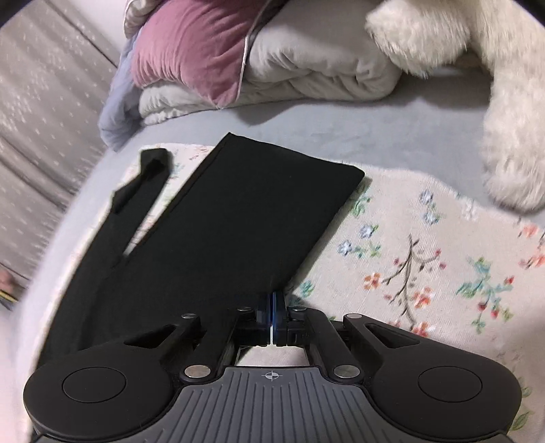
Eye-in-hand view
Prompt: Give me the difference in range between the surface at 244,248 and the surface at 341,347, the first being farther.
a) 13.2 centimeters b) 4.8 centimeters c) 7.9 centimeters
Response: a

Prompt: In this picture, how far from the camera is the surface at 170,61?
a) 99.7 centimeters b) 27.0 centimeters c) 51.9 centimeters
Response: b

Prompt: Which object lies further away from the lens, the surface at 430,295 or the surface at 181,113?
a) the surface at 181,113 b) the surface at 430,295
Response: a

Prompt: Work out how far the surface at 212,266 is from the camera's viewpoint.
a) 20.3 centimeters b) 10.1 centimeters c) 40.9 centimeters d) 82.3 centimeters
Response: a

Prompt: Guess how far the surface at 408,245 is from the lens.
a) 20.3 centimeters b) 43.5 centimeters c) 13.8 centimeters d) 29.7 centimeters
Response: c

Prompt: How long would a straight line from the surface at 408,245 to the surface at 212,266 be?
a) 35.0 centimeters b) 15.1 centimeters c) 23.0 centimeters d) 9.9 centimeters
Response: b

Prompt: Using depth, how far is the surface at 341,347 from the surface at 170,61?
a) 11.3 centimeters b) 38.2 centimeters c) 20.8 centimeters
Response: b

